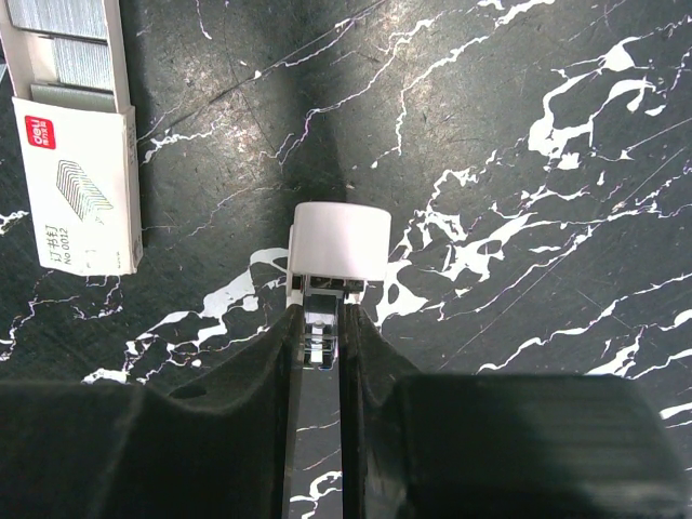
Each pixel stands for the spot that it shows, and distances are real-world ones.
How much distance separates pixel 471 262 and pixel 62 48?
6.04 inches

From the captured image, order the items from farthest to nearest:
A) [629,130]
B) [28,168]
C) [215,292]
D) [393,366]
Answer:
[215,292]
[629,130]
[28,168]
[393,366]

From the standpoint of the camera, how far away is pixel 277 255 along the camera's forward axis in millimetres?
166

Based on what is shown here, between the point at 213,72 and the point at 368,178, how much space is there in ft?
0.198

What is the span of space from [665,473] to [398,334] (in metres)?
0.160

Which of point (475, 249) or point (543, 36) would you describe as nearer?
point (543, 36)

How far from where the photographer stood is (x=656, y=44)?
132mm

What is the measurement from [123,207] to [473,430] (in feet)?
0.434

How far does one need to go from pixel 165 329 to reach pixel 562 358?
0.183 m

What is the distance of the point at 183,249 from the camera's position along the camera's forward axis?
0.162 m

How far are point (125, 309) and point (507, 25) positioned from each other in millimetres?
175

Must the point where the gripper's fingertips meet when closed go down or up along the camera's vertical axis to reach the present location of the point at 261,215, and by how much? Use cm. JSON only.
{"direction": "up", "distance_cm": 3.4}

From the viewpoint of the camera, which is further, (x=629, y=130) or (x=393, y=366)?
(x=629, y=130)

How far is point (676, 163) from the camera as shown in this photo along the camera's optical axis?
153 mm

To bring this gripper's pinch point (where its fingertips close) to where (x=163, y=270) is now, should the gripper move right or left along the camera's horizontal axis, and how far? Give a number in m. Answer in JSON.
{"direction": "left", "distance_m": 0.064}

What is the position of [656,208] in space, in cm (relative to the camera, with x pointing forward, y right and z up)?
(16.2, 12.0, 2.1)

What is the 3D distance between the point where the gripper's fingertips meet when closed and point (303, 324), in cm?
1.7

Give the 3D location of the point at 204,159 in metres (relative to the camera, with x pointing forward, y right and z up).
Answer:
(0.145, -0.048, 0.035)

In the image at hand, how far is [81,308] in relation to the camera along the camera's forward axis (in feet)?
0.573

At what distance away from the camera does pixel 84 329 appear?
0.180m

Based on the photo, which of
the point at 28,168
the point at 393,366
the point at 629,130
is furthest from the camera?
the point at 629,130

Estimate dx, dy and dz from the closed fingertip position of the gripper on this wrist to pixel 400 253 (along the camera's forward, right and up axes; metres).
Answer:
(0.018, 0.029, 0.021)

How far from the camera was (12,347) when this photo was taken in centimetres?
18.3

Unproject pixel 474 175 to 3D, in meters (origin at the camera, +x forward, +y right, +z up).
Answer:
(0.152, 0.046, 0.031)

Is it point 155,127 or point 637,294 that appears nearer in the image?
point 155,127

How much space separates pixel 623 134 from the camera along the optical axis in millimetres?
147

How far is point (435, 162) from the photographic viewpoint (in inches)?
5.87
